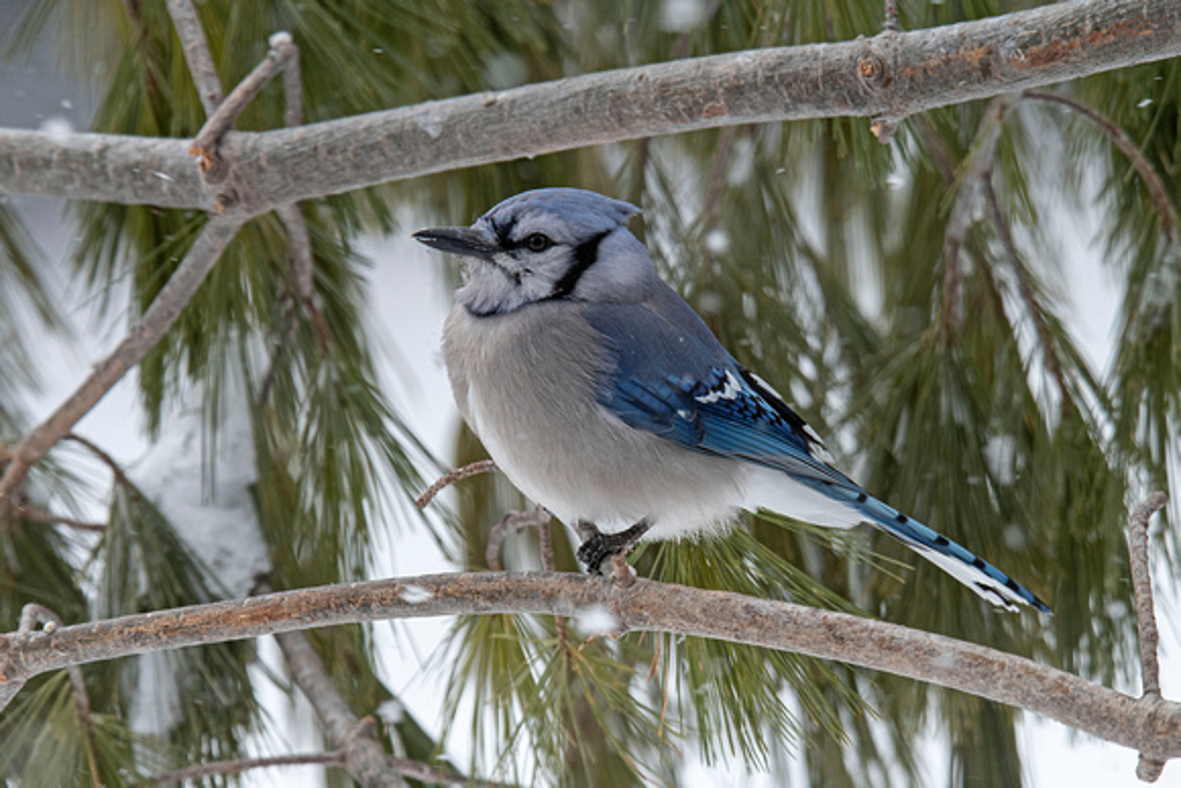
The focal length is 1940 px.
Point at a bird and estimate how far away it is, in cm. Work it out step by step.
Position in the image: (634, 396)
Edges: (414, 237), (1049, 609)
Size in pixels = √((1049 - 414)² + (609 - 237)²) = 736 px
True size ≈ 24.5 cm
Distance = focal length · true size / size in pixels = 1940 · 24.5 / 736 = 64.6 cm
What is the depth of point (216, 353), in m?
0.73
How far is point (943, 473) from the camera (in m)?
0.69
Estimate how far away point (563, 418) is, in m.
0.63
